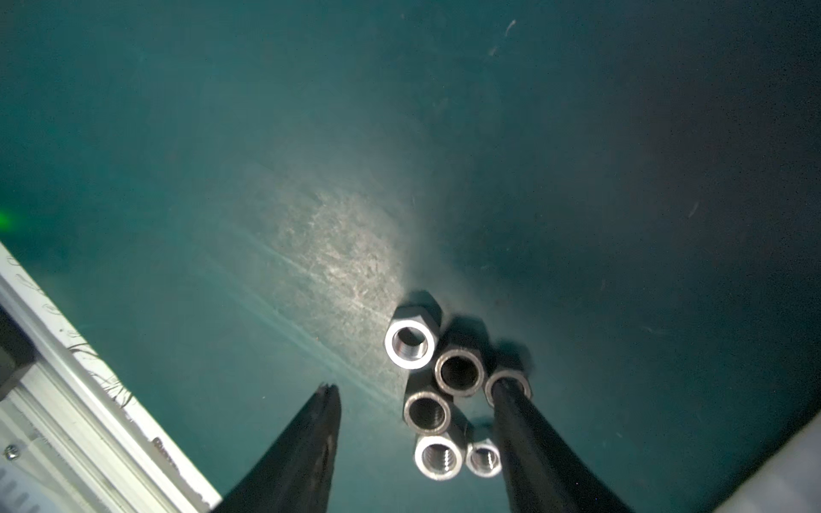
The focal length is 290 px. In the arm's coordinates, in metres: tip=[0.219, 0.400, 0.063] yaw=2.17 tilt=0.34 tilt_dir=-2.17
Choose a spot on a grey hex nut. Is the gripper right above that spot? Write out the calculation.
Grey hex nut: pixel (429, 405)
Where the gripper would land: (420, 354)
Gap right in the picture: about 0.004 m
Gap up in the picture: about -0.026 m
Picture right, in the arm's axes = (cos(yaw), sin(yaw)) = (cos(2.17), sin(2.17)) = (-0.564, 0.826)
Picture up, in the arm's axes = (-sin(yaw), cos(yaw)) = (-0.826, -0.564)
Move = gap right * picture right + gap up * picture up = 0.004 * (-0.564, 0.826) + (-0.026) * (-0.826, -0.564) = (0.019, 0.018) m
New position = tip + move = (0.219, 0.400) + (0.019, 0.018) = (0.238, 0.418) m
Distance to move = sqrt(0.019^2 + 0.018^2) = 0.026 m
Lined up (within 0.02 m)? 0.026 >= 0.02, so no
